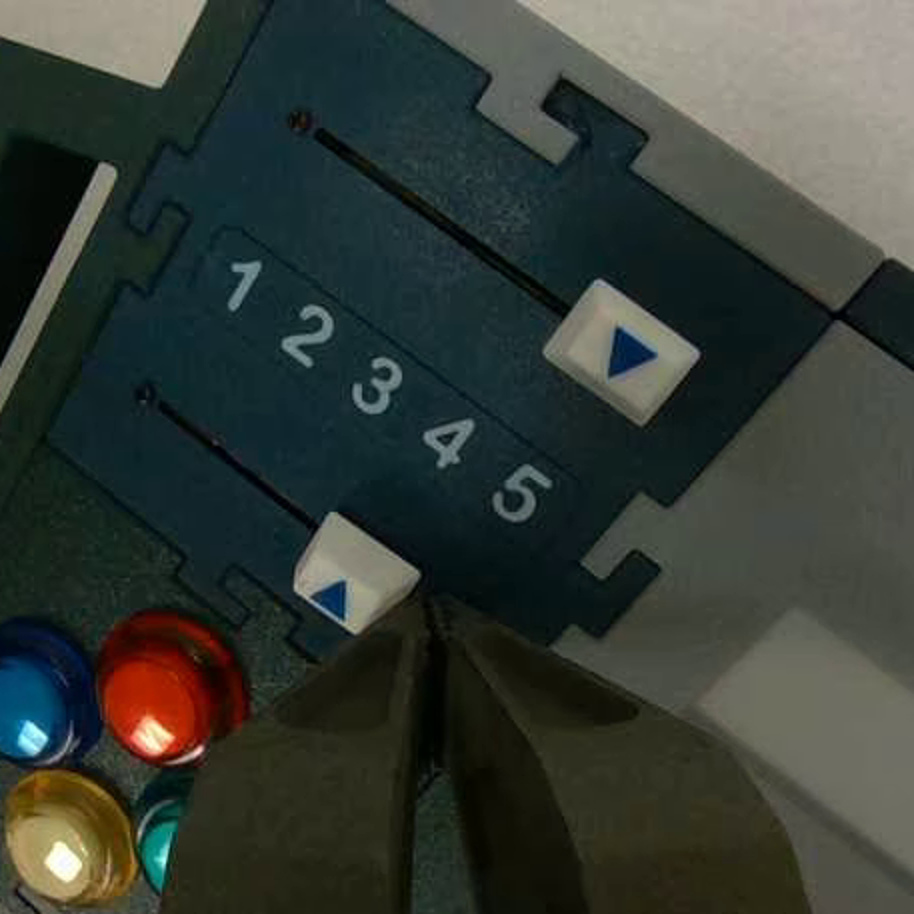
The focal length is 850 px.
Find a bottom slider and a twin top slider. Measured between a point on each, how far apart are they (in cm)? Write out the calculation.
Bottom slider: at (353, 571), depth ~ 14.2 cm
Twin top slider: at (621, 355), depth ~ 11.8 cm
Gap in the image plane ~ 5.0 cm
Depth gap = 14.2 - 11.8 = 2.4 cm
Distance = sqrt(gap in the image plane**2 + depth gap**2) = sqrt(5.0**2 + 2.4**2) = 5.5 cm
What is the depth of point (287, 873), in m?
0.069
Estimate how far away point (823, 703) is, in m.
0.137
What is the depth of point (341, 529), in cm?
14.7
